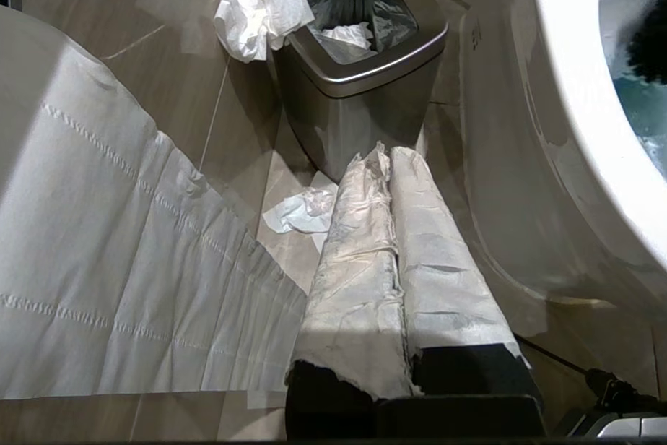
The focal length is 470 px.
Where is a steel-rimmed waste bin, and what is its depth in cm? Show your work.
Location: (356, 97)
Opposite edges: (275, 81), (437, 4)
Span in pixels = sqrt((437 - 275)^2 + (81 - 4)^2) = 179 px
True span ≈ 22.5 cm
Depth = focal length * true span / span in pixels = 470 * 22.5 / 179 = 59.1 cm
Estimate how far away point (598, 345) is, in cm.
66.6
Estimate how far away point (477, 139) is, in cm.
73.4
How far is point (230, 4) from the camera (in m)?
0.53
